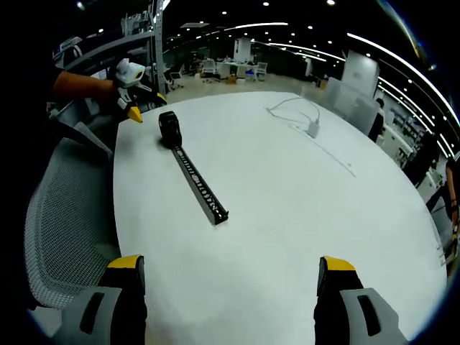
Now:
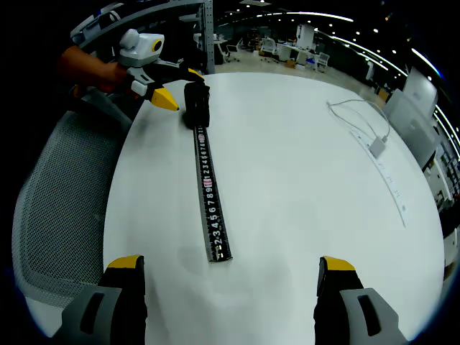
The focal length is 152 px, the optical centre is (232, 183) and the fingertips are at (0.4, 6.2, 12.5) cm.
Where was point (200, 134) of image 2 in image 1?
[178, 150]
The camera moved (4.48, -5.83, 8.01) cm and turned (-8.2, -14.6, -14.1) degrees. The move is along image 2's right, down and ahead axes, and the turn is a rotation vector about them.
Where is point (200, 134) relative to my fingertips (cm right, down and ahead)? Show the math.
Match in image 1: (178, 150)
Lens distortion: small
Corrected for the turn = (178, 150) rotated by (8.2, 14.6, 14.1) degrees = (229, 121)
Parallax in x = 229 − 200 = 29 px
Pixels from centre = 229 − 232 = -3 px
Depth = (focal length × move right − pixels from centre × move ahead) ÷ parallax = (152 × 4.48 − (-3) × 8.01) ÷ 29 = (680.96 − (-24.03)) ÷ 29 = 704.99 ÷ 29 = 24.3 cm
Right of the camera ≈ -5.2 cm
Down from the camera ≈ -8.3 cm
Offset = (right, down, depth) − fingertips = (-5.2, -8.3, 24.3) − (0.4, 6.2, 12.5) = (-5.6, -14.5, 11.8) cm
If I closed now, would that point be between the fingertips? no
